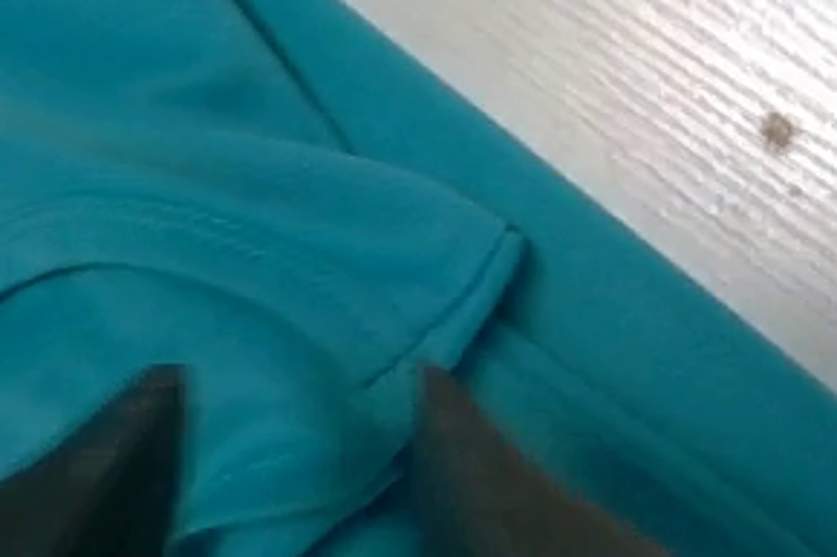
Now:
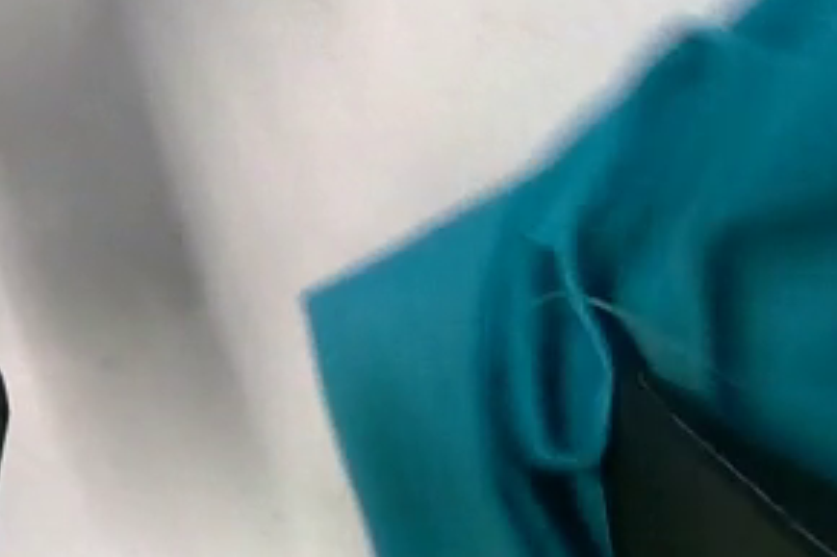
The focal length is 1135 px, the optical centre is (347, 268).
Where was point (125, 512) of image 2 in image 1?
out of view
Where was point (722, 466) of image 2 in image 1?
on the gripper
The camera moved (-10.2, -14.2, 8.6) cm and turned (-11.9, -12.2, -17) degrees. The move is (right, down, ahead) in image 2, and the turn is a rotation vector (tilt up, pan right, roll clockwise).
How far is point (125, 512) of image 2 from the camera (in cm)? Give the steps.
Same point in image 1: out of view, so can't triangulate
Estimated depth: about 31.1 cm
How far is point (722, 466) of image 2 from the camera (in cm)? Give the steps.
Same point in image 1: it moves with the camera, so can't triangulate
Estimated depth: about 10.6 cm
